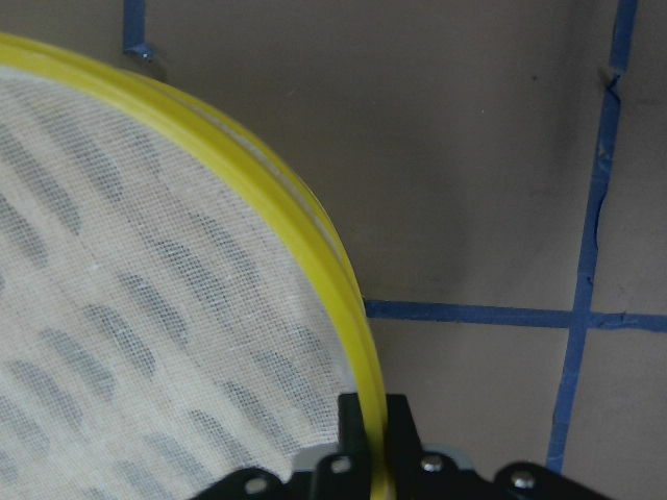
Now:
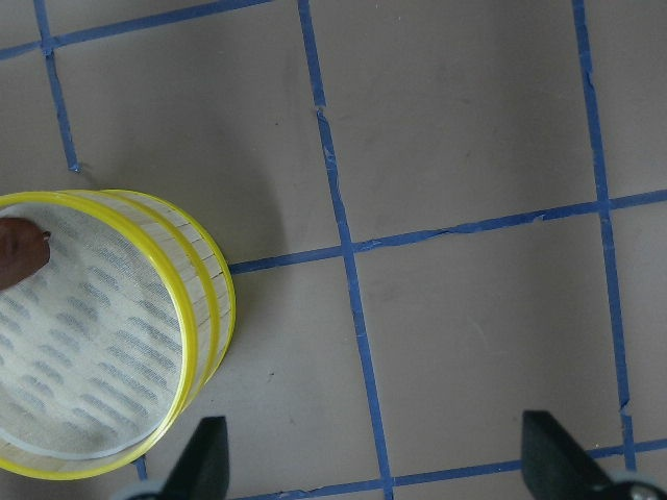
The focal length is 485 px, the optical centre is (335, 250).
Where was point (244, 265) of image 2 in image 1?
[402, 305]
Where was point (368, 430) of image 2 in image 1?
out of view
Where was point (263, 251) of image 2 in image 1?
[441, 290]
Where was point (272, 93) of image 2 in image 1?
[544, 20]
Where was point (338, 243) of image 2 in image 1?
[568, 307]
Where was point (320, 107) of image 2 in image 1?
[616, 72]
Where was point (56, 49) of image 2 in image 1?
out of view
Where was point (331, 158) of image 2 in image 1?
[605, 164]
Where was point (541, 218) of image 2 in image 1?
out of view
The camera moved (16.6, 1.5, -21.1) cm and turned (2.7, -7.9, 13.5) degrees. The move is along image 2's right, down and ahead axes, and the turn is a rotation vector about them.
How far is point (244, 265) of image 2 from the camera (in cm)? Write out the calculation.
Same point in image 1: (402, 305)
Lens distortion: small
With the camera's turn undone = (402, 305) rotated by (-2.7, 7.9, -13.5) degrees = (486, 304)
Disparity in x = 486 - 244 = 242 px
Pixels from centre = 486 - 335 = 151 px
Depth = (focal length * move right - pixels from centre * move ahead) / disparity = (485 * 16.6 - 151 * (-21.1)) / 242 = (8051 - (-3186.1)) / 242 = 11237.1 / 242 = 46.4 cm
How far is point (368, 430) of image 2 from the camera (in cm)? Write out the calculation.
Same point in image 1: out of view, so can't triangulate
Estimated depth: about 47.8 cm
